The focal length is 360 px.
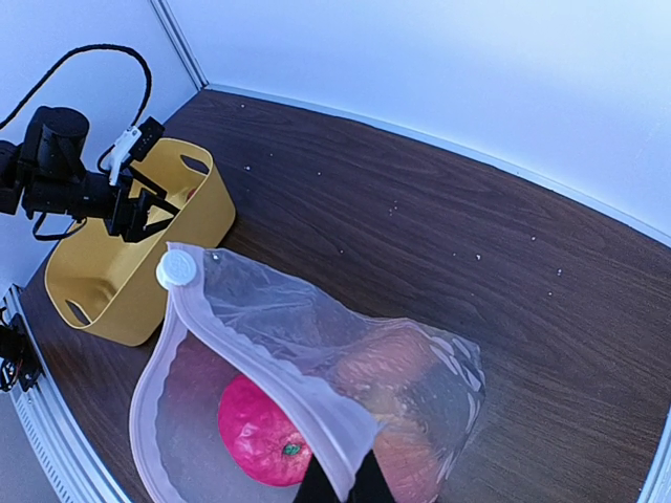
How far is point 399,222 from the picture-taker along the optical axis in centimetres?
48.6

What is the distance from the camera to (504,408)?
1.105ft

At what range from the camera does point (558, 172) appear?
462mm

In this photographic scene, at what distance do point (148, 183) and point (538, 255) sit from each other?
54.9 cm

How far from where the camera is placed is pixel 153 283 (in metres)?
0.417

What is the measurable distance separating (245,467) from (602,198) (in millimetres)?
563

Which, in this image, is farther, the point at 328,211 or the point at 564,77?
the point at 328,211

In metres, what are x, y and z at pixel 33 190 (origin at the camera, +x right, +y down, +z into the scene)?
(-0.337, -0.065, 0.284)

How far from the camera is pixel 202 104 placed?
0.771m

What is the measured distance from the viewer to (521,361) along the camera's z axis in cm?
35.9

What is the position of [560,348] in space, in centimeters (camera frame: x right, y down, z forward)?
(25.9, 11.7, 35.4)

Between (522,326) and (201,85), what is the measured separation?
3.016 feet

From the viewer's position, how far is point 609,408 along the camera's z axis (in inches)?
11.88

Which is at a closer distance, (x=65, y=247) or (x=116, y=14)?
(x=65, y=247)

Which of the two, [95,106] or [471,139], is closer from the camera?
[471,139]

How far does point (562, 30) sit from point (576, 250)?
28.4cm

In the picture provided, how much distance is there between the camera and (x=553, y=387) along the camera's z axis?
0.334 metres

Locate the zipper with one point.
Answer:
(267, 362)

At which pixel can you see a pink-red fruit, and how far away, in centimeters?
(264,432), 16.6 centimeters
